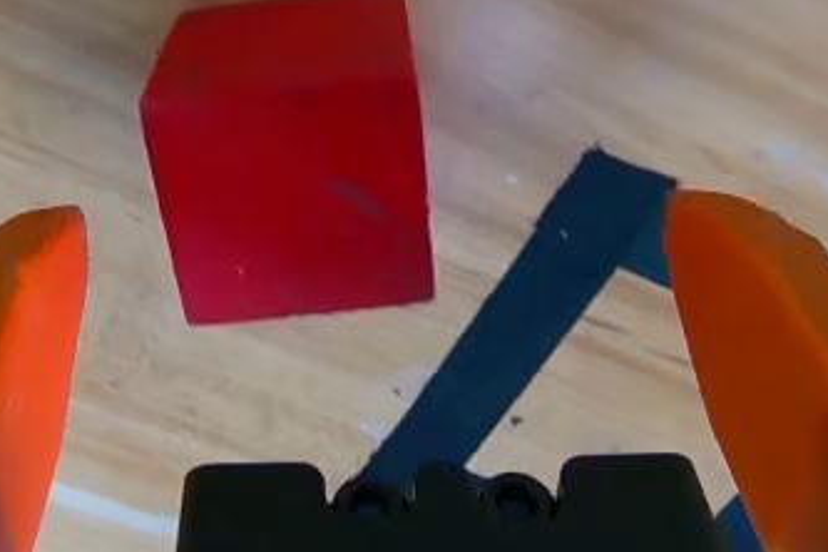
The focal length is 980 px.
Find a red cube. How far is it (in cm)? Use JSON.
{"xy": [282, 118], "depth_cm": 13.7}
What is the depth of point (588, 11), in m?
0.172
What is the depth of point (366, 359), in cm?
21.0
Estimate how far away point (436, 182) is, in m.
0.189
